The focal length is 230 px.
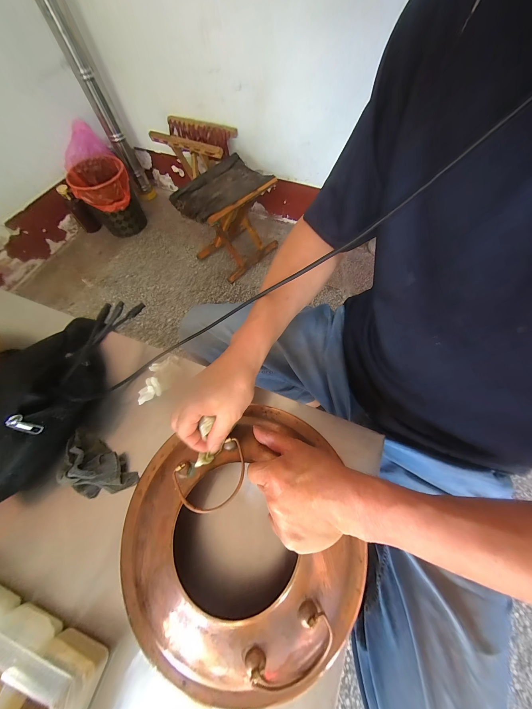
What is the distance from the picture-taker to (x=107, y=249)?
1.15m

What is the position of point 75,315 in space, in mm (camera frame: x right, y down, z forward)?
(-838, -173, 1018)

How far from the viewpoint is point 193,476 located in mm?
280

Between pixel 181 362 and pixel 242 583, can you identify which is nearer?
pixel 242 583

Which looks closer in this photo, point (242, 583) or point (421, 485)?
point (242, 583)

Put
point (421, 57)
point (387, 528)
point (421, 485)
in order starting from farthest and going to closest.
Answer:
point (421, 485), point (387, 528), point (421, 57)

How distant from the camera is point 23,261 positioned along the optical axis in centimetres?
105.8

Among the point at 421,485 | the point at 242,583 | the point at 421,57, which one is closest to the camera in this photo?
the point at 421,57

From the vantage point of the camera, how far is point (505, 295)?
184 millimetres

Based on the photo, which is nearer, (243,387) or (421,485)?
(243,387)

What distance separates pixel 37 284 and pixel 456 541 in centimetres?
158.1

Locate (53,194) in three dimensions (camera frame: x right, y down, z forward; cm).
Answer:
(-96.0, -72.2, 104.8)

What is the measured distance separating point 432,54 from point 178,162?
1380mm

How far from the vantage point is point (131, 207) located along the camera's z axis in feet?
3.73

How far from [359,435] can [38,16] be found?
1.57 meters

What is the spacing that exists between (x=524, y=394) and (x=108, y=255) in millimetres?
1455

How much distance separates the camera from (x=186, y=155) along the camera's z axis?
3.303ft

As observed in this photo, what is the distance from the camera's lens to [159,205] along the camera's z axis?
131.4cm

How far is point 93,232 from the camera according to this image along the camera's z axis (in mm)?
1244

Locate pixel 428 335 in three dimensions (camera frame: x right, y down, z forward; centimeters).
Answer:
(18.4, -2.1, 26.2)

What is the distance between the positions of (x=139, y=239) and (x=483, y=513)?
1473 mm

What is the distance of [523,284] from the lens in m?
0.17

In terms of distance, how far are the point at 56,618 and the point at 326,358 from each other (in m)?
0.48
